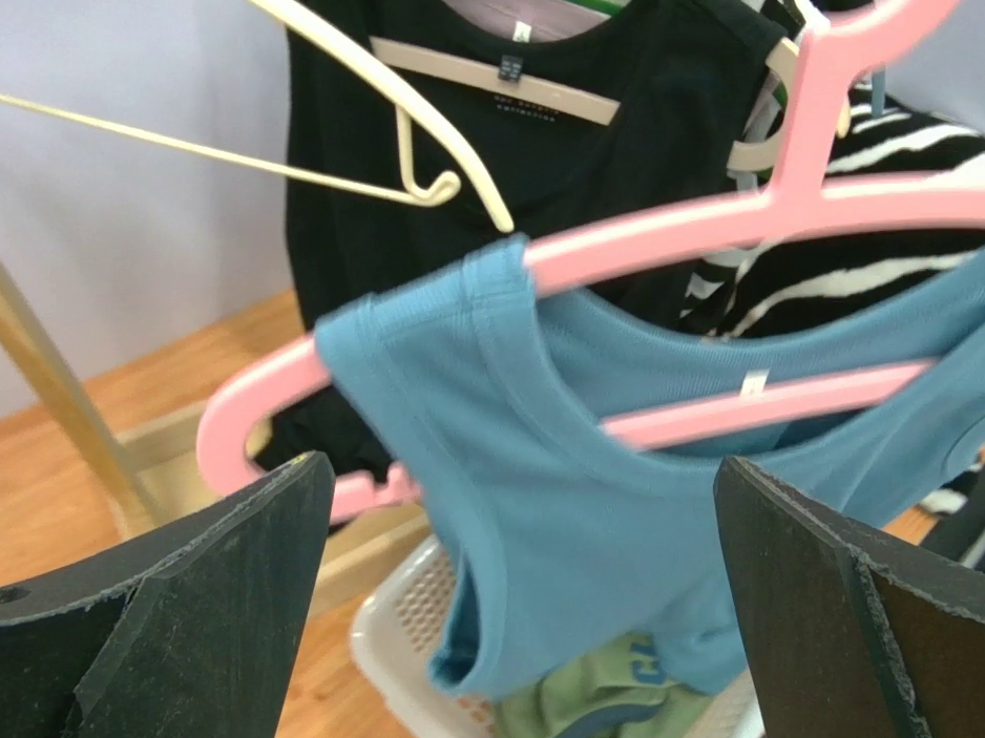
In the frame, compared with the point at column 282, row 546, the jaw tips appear higher.
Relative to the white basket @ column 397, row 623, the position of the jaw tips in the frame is higher.
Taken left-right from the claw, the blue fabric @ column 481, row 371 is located 14 millimeters left.
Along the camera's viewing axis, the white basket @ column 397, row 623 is 519 millimeters out.
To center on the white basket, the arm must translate left.
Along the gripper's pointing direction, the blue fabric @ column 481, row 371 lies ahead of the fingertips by 64 millimeters.
